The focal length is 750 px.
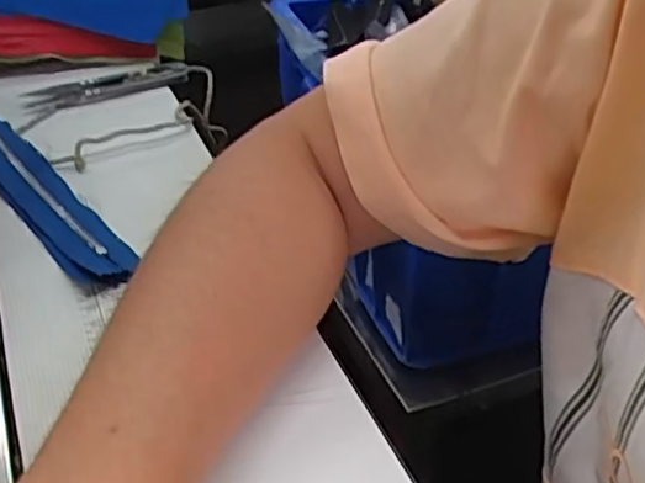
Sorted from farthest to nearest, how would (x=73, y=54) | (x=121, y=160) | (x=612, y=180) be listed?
1. (x=73, y=54)
2. (x=121, y=160)
3. (x=612, y=180)

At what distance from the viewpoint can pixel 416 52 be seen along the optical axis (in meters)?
0.290

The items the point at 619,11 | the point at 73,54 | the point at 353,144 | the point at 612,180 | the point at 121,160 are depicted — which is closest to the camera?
the point at 619,11

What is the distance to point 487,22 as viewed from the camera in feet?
0.875

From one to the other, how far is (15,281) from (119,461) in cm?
15.1

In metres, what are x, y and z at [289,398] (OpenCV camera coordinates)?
(-0.012, 0.059, 0.280)

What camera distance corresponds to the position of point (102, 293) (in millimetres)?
324

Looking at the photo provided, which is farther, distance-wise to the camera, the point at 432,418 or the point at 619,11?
the point at 432,418

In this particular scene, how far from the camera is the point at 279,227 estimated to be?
28.2cm

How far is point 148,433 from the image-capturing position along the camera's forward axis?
0.714 feet

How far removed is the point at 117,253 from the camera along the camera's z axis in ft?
1.118

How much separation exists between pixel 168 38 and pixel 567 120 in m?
0.343

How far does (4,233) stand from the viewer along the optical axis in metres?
0.356

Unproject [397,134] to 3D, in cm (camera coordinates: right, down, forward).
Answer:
(2.8, -4.0, 28.0)

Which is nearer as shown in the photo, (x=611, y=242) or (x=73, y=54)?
(x=611, y=242)

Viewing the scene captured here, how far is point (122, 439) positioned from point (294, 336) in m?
0.090

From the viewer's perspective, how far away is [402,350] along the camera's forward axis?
2.081 feet

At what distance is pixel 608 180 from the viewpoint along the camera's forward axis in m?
0.261

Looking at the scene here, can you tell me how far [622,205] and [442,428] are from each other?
382 millimetres

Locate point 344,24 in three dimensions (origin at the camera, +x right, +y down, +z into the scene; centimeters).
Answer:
(2.2, -21.2, 73.3)

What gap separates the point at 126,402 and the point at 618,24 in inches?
7.50

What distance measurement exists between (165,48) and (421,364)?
1.060ft

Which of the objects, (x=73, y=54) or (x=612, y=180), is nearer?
(x=612, y=180)
